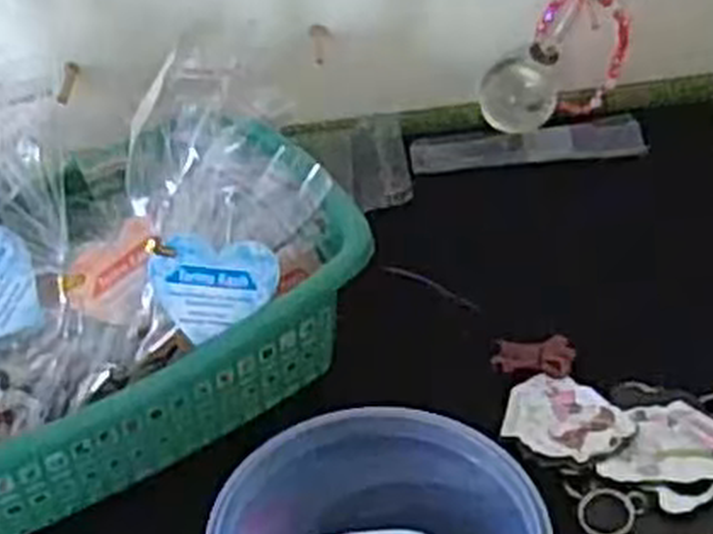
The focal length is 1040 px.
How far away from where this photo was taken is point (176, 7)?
518mm

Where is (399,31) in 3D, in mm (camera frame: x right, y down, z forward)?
(20, -123, 542)

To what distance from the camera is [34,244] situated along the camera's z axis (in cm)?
34.7

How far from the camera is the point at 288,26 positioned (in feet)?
1.764

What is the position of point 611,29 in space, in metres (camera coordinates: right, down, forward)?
(0.128, -0.122, 0.544)

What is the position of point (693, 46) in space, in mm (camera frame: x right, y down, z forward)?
(174, -116, 563)

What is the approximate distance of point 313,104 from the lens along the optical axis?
557 mm

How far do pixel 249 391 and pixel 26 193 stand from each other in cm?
11.3

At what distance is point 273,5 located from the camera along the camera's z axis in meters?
0.530

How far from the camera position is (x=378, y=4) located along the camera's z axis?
53.5 centimetres

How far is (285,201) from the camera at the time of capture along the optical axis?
15.49 inches

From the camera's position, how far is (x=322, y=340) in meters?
0.411

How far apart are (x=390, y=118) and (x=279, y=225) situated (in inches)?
7.09

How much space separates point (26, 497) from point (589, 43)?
1.173 feet

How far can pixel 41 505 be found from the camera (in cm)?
36.4

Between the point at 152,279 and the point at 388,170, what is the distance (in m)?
0.197
